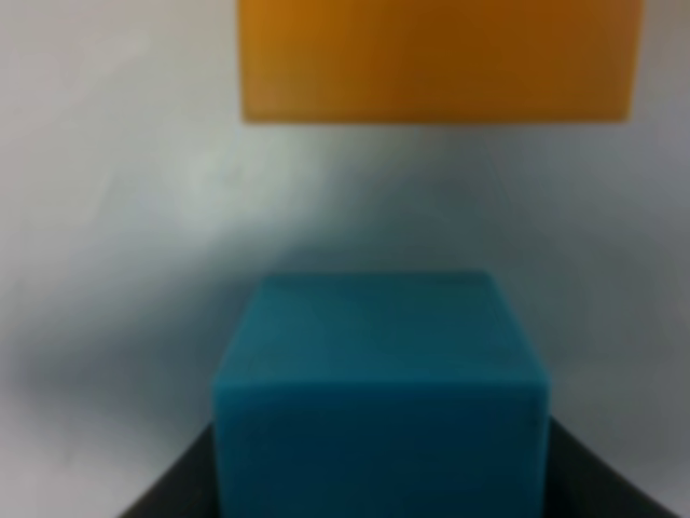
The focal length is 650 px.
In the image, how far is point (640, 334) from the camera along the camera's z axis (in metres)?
0.12

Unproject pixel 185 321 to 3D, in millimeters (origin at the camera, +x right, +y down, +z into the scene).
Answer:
(-28, 10, 118)

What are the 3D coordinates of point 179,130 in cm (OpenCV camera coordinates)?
(-2.7, -2.2, 10.7)

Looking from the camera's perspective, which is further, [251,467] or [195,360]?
[195,360]

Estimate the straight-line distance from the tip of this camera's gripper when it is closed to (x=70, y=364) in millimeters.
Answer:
56

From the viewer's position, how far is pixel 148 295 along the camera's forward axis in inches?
4.57

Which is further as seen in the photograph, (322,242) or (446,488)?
(322,242)

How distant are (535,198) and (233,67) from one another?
0.05 metres

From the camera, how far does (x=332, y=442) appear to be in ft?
0.27

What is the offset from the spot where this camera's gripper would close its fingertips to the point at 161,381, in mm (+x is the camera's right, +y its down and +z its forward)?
(-38, -9, 1)

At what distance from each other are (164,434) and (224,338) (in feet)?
0.08

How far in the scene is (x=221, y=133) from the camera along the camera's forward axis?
10.7 centimetres

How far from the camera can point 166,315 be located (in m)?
0.12

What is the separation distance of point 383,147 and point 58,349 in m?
0.07

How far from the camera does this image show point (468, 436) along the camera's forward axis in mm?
82

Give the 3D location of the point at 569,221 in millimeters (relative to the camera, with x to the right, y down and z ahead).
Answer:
(38, -7, 110)

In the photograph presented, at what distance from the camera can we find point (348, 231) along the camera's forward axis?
11.2 cm

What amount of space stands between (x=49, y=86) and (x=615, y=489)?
0.10 meters

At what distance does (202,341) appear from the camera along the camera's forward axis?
11.9cm

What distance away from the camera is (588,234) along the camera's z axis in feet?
0.36

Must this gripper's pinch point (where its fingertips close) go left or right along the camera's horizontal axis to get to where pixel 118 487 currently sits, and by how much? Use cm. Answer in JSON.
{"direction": "left", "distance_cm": 4.0}

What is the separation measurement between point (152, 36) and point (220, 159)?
0.070 feet

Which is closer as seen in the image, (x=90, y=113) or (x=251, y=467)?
(x=251, y=467)
